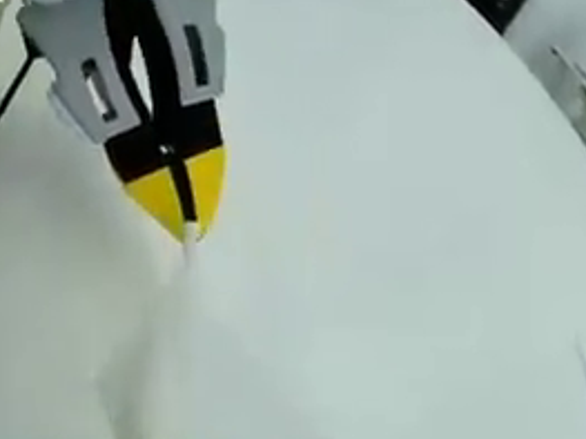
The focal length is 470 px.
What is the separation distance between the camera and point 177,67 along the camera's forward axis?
18.9 cm

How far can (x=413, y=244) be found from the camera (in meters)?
0.381

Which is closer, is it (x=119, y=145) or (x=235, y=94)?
(x=119, y=145)

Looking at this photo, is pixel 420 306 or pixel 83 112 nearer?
pixel 83 112

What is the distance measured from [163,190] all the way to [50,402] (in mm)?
112

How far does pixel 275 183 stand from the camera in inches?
13.34

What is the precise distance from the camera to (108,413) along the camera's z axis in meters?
0.191

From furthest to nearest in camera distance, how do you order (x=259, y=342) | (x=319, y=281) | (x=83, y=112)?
(x=319, y=281)
(x=259, y=342)
(x=83, y=112)

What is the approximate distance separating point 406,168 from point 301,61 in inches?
6.07

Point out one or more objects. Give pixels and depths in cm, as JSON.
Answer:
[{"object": "table", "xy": [426, 319], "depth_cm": 33.8}, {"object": "bag", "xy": [157, 355], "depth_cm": 22.0}]

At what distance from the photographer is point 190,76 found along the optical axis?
0.195 m

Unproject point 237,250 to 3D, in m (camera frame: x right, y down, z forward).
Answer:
(-0.034, 0.019, 0.285)

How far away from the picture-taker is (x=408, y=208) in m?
0.408

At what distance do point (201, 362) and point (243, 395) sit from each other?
0.029m

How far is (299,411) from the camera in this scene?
24.3 centimetres

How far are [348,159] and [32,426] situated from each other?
0.319 m

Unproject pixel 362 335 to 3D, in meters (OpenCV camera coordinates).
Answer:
(0.047, 0.073, 0.297)

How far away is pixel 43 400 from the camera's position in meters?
0.178
